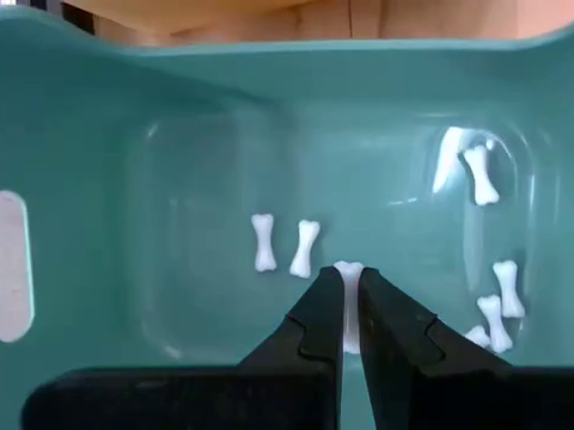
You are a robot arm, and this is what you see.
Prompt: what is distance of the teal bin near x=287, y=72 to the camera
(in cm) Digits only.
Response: 13.5

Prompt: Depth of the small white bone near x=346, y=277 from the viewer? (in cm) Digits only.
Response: 10.1

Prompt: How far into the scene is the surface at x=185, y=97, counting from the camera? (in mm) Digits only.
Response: 162

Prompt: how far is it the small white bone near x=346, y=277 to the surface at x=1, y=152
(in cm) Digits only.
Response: 10.9

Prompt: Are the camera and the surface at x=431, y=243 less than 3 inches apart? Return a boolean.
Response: False

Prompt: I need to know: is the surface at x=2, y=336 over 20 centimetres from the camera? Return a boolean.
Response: False

